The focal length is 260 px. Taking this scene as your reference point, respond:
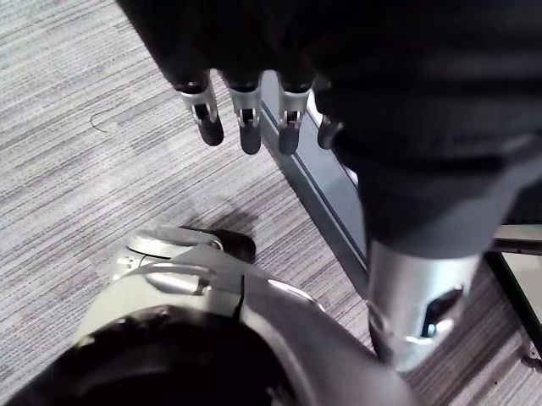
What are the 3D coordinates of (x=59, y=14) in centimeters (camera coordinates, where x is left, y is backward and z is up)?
(46.6, -53.6, 41.7)

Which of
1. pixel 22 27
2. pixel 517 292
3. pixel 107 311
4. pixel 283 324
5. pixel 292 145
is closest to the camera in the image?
pixel 283 324

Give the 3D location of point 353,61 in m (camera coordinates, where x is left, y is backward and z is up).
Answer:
(-0.016, -0.056, 0.032)

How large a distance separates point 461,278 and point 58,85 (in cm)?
73.2

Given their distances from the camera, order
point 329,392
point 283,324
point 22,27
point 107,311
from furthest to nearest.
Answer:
point 22,27 > point 107,311 > point 283,324 > point 329,392

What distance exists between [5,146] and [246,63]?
26.28 inches

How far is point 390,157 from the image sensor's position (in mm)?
62

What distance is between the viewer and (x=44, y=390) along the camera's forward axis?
0.304 feet

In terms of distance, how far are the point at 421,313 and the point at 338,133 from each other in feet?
0.205

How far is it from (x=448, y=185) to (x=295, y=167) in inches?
17.38

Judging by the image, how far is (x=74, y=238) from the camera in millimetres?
509

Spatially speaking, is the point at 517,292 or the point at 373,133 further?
the point at 517,292

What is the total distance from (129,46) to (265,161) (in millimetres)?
384

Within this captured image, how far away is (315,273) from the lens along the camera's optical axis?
59.5 centimetres

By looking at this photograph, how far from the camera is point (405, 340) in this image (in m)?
0.091

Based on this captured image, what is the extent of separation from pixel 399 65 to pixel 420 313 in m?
0.072

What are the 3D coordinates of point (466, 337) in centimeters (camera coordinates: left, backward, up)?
(-47.4, -65.0, -32.2)

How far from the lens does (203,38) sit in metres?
0.079

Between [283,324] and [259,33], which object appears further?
[283,324]

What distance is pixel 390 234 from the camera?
0.073 meters

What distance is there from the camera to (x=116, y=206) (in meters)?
0.529

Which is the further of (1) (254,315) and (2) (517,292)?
(2) (517,292)

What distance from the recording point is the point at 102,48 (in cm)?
54.8
